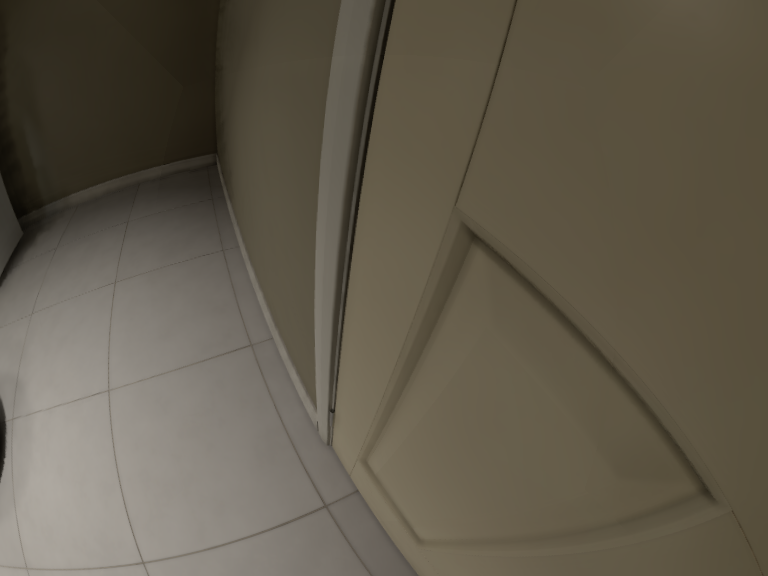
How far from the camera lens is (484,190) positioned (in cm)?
14.7

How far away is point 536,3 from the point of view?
0.077 metres

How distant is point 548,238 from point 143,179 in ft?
8.780

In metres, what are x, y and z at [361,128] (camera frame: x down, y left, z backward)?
(-0.131, 0.019, -0.220)

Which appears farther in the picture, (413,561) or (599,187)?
(413,561)

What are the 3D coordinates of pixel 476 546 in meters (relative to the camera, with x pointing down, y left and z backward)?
(0.323, -0.116, -0.259)

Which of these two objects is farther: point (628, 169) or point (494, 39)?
point (494, 39)

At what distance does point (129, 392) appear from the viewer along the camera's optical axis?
71.6 cm

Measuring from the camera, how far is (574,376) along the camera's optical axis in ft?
0.438

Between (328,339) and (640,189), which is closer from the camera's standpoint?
(640,189)

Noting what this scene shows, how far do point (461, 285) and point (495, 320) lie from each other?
3.7cm

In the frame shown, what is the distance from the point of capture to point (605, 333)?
10.7 cm

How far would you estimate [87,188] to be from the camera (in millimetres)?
1406

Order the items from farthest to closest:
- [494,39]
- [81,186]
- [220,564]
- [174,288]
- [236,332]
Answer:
[81,186], [174,288], [236,332], [220,564], [494,39]

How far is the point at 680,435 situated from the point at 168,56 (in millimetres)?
2620

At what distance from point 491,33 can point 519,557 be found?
40.7 cm

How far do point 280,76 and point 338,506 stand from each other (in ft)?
3.192

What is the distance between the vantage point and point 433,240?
0.193 m

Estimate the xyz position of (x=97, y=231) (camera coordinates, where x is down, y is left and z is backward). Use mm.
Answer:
(-359, 1820, -1236)

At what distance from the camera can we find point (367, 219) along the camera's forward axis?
10.17 inches

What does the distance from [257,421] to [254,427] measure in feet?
0.073

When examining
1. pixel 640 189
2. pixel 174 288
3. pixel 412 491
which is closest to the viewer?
pixel 640 189

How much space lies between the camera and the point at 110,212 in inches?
54.74
